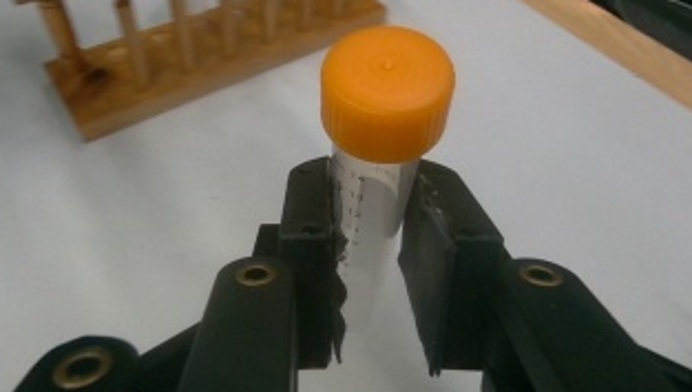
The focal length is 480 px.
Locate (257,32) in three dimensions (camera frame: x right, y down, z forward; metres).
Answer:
(-0.063, -0.116, 0.334)

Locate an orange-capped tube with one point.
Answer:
(379, 158)

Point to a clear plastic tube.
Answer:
(374, 209)

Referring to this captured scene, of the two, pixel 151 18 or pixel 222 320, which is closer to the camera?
pixel 222 320

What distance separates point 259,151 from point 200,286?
92 mm

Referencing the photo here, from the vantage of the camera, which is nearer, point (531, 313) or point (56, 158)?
point (531, 313)

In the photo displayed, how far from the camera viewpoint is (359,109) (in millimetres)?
66

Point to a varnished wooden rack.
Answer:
(189, 23)

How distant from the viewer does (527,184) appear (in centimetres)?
29.7

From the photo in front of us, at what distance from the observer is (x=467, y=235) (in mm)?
76

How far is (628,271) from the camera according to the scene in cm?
26.8

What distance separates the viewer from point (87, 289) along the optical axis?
0.227 metres

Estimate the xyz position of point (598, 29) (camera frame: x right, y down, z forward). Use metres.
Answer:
(0.232, -0.153, 0.446)

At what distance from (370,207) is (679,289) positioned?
252 millimetres

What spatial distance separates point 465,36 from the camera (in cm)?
38.2

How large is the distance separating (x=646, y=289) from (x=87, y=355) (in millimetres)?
281

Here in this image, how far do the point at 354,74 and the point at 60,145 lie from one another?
270 millimetres

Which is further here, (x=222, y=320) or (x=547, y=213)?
(x=547, y=213)

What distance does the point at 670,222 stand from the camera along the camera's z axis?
292 millimetres

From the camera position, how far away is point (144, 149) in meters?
0.280
